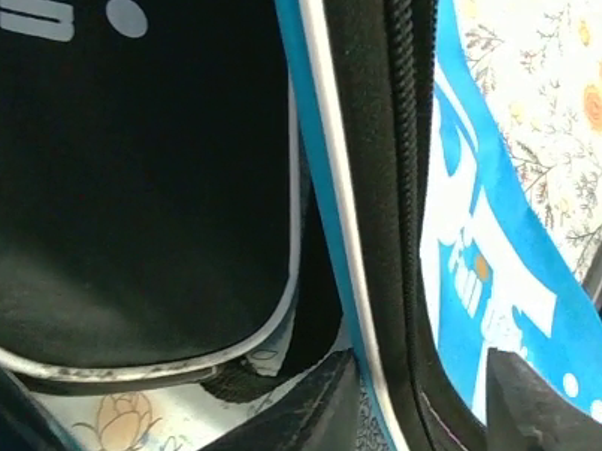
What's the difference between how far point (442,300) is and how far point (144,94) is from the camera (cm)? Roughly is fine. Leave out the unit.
4
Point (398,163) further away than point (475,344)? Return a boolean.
False
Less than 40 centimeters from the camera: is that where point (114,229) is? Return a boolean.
True
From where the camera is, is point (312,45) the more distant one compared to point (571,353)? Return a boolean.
False
